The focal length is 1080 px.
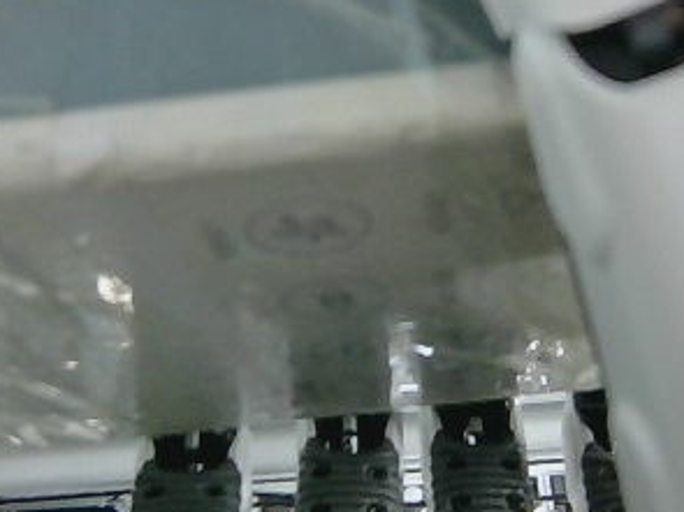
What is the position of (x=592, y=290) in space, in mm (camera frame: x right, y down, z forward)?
(20, 3, 86)

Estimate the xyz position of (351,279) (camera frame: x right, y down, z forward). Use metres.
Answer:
(0.001, 0.003, 0.141)

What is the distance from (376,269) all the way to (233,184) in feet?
0.103

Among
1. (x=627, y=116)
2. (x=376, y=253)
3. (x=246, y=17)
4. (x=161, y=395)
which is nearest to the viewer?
(x=627, y=116)

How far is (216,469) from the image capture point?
17.4 centimetres

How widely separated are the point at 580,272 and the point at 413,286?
0.151 ft

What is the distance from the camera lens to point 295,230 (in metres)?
0.131

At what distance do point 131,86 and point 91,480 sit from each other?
1.294ft

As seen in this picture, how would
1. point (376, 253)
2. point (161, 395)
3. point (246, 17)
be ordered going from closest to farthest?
point (246, 17), point (376, 253), point (161, 395)

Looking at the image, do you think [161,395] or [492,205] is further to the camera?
[161,395]

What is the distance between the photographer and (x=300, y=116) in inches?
4.52

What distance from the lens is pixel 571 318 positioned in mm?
130

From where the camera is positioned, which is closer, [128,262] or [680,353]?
[680,353]

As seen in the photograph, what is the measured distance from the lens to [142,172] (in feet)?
0.387

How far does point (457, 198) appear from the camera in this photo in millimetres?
127

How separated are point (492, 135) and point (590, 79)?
2.3 cm

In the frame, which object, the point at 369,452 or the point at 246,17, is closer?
the point at 246,17

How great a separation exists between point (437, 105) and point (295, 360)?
0.059m

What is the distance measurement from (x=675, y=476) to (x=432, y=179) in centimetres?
5.0

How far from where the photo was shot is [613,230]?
80 millimetres

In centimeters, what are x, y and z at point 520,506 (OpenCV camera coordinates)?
(2.9, 4.1, 17.7)

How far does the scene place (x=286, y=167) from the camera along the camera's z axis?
4.66 inches

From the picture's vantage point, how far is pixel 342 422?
0.621 feet
